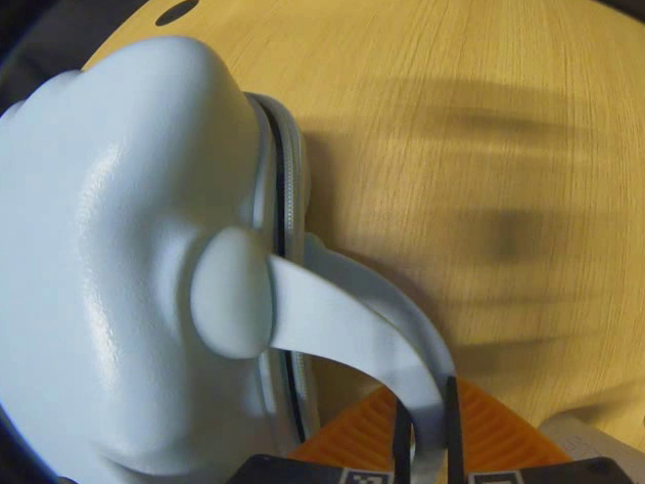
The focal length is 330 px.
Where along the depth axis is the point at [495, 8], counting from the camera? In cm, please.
19.3cm

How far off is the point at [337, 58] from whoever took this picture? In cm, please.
20.9cm

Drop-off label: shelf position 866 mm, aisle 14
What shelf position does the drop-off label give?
866 mm

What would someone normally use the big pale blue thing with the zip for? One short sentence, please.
It is normally used for storing and carrying things.

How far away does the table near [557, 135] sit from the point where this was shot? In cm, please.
16.9cm

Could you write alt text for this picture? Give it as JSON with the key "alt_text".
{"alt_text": "A pale blue zipped case on a wood-grain table, with its handles between the orange fingers of a gripper."}

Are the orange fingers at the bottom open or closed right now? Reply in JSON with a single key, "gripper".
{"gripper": "closed"}

